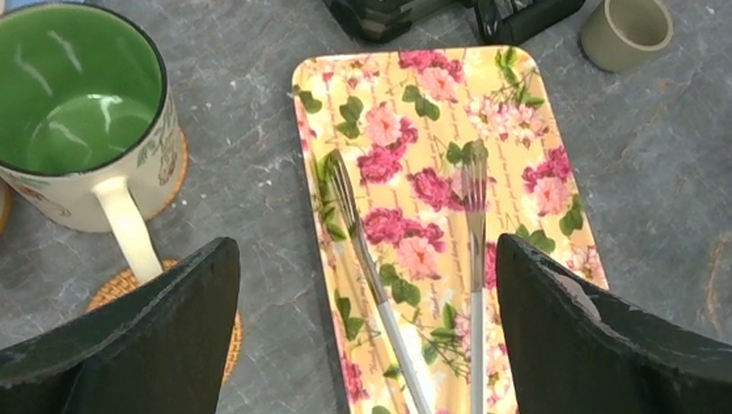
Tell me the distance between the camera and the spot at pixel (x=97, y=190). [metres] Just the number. 0.290
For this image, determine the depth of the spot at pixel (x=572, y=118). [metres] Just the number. 0.491
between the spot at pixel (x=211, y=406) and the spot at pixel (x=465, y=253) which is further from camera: spot at pixel (x=465, y=253)
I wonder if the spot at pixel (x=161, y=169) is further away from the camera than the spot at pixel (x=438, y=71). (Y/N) N
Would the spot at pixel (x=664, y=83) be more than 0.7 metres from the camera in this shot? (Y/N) N
